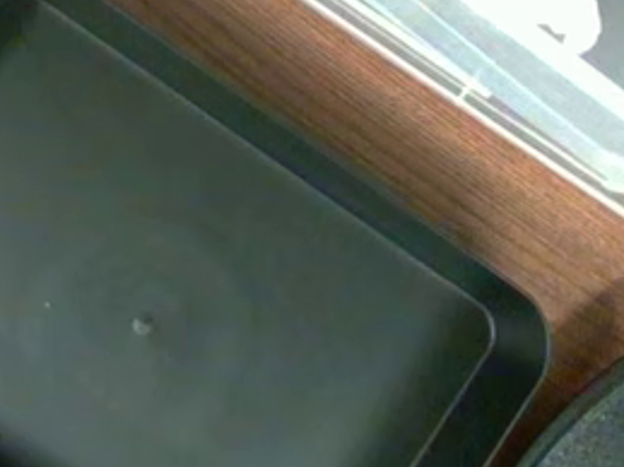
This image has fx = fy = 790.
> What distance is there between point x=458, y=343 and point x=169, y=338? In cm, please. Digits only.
11.8
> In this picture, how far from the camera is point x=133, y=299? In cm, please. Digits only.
32.0
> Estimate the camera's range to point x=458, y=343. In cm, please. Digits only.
32.6
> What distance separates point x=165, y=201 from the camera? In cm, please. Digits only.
32.1
